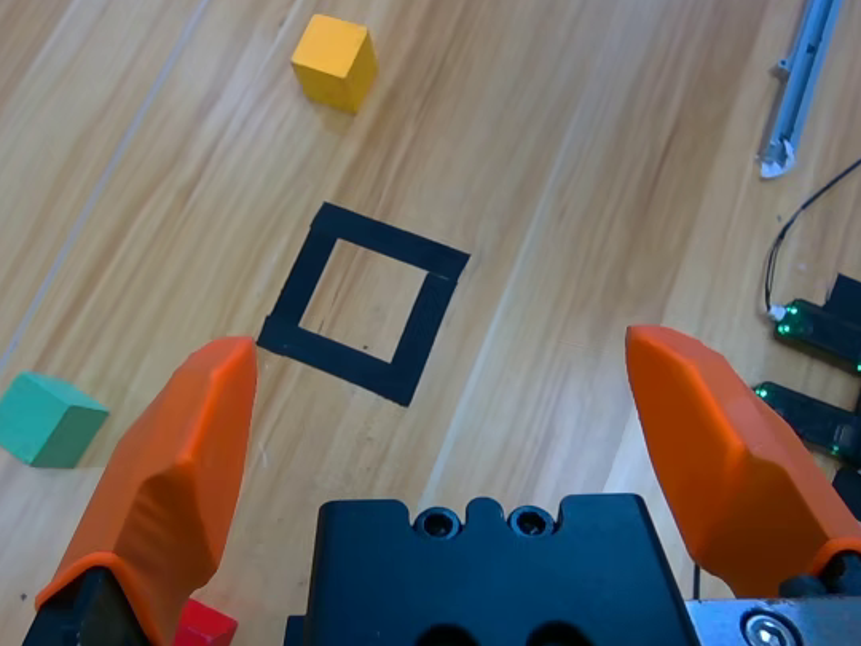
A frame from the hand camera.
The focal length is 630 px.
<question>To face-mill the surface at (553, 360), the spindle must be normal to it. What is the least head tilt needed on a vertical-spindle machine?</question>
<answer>0°</answer>
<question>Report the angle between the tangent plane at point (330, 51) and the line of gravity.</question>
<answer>89°</answer>
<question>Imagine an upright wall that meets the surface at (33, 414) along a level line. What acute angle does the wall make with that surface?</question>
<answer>89°</answer>
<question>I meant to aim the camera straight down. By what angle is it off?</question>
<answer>15°</answer>
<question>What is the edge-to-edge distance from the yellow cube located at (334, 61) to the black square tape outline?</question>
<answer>2.5 in</answer>
